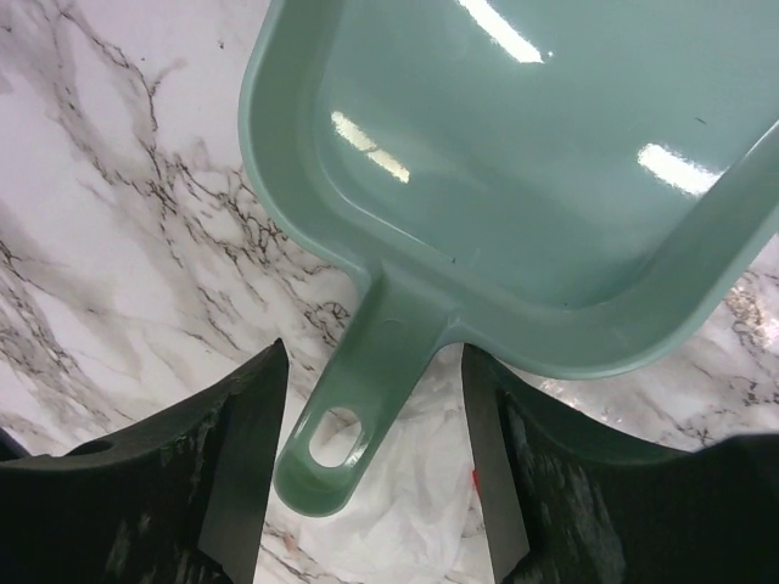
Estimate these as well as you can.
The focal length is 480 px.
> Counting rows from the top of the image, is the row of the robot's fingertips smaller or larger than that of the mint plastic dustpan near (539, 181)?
larger
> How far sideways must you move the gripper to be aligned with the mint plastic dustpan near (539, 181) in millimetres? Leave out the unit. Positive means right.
51
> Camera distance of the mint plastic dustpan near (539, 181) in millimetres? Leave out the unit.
146
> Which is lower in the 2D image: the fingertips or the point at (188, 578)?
the point at (188, 578)
